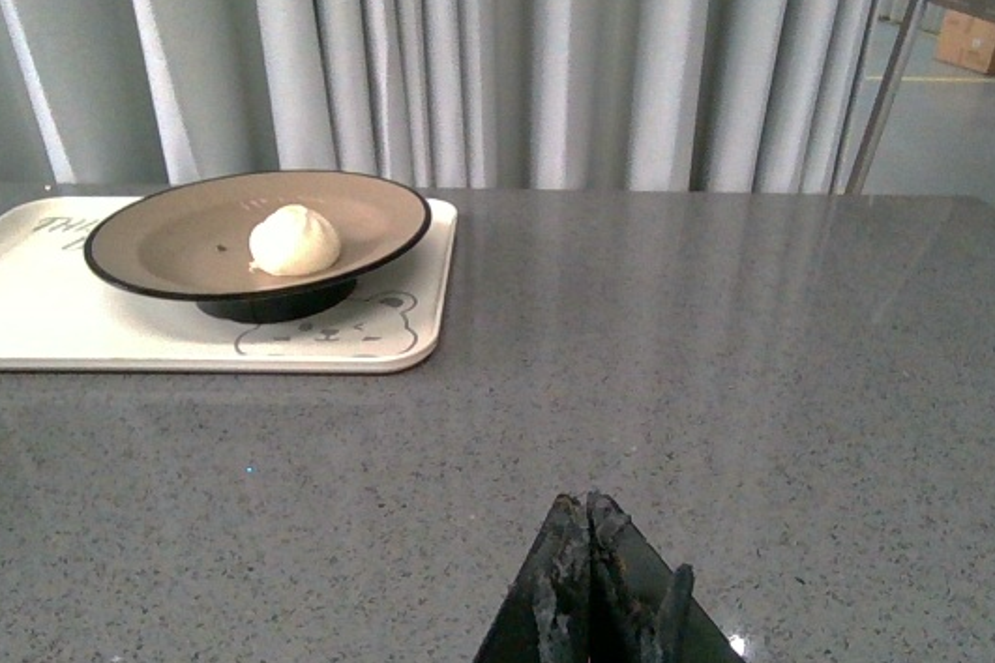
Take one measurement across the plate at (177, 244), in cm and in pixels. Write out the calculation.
Actual size ≈ 20.4 cm
Edges: (87, 258), (420, 238)
Size in pixels = √((420 − 87)² + (258 − 238)²) = 334 px
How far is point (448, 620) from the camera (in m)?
0.28
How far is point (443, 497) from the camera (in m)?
0.34
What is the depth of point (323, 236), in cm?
48.7
